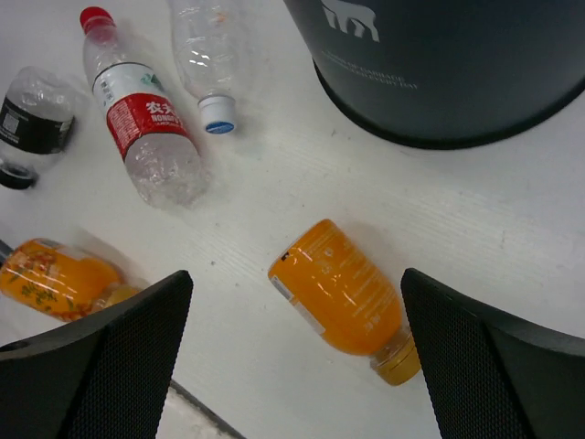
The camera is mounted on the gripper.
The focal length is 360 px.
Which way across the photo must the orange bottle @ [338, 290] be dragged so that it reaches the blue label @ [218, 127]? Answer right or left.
Left

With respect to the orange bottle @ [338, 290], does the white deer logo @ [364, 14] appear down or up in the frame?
Up

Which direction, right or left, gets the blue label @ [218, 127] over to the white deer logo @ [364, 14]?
Right

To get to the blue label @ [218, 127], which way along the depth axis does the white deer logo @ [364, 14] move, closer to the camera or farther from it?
Farther

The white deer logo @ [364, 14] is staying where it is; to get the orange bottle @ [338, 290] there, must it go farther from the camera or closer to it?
Closer

